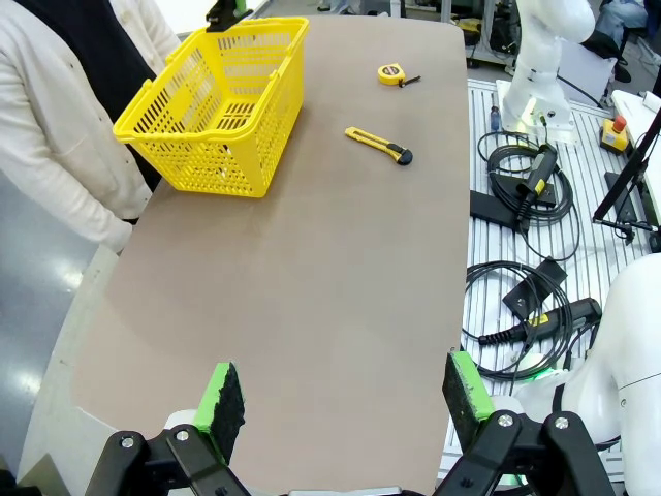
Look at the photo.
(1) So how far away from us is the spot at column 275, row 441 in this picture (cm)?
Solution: Approximately 44.7 cm.
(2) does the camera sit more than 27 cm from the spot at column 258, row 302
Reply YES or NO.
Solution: YES.
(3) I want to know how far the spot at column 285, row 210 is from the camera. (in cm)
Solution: Approximately 63.1 cm.
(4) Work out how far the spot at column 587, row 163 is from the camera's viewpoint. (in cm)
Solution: Approximately 80.1 cm.
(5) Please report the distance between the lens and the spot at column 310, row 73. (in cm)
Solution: Approximately 83.2 cm.
